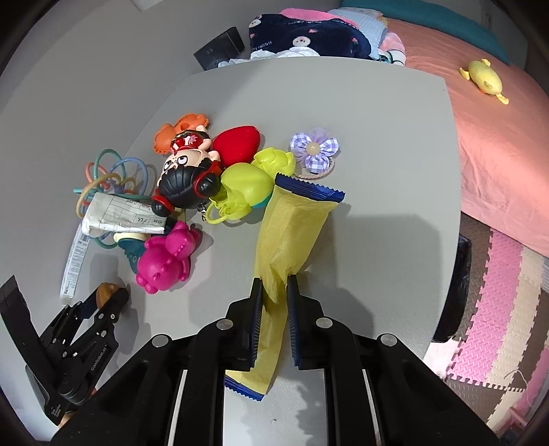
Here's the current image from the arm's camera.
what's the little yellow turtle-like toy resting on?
it's resting on the peach-coloured bedding.
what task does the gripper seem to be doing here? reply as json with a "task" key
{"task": "picking up or placing a long packet on the table"}
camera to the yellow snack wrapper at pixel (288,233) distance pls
roughly 11.1 centimetres
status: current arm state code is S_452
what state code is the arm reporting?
the arm is reporting state code S_452.
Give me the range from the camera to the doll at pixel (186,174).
roughly 15.3 centimetres
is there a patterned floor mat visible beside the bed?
yes, there is
